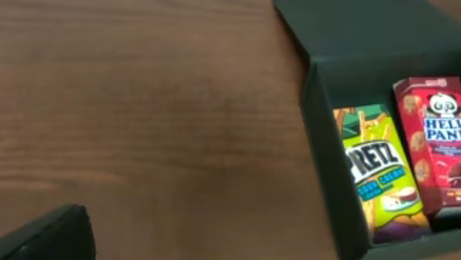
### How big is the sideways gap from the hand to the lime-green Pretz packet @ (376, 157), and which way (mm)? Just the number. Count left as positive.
-72

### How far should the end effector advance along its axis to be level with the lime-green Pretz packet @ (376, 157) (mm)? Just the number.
293

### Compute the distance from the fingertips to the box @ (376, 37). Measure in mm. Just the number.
414

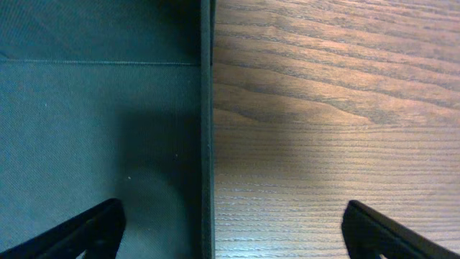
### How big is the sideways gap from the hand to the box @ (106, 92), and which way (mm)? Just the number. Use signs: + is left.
81

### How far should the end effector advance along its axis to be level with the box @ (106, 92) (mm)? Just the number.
75

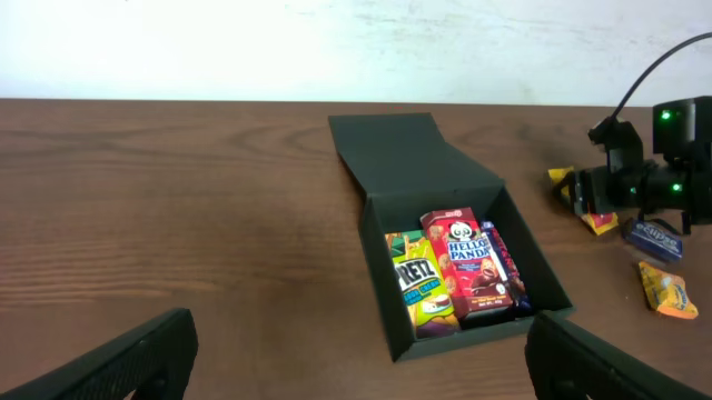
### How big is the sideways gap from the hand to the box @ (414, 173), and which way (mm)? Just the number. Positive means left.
-79

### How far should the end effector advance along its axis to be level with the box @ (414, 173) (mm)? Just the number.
406

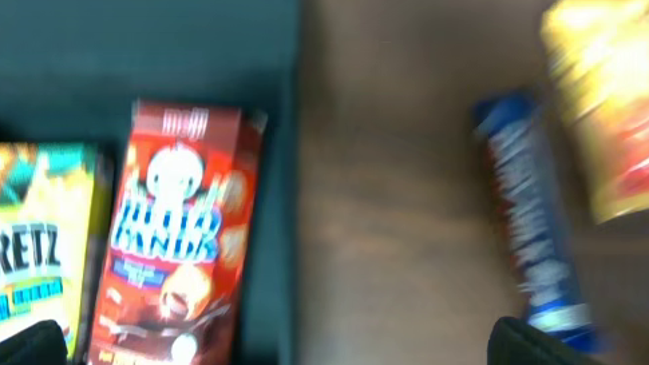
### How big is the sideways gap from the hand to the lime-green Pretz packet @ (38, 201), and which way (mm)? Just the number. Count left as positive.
133

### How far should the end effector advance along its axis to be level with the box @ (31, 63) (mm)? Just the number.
140

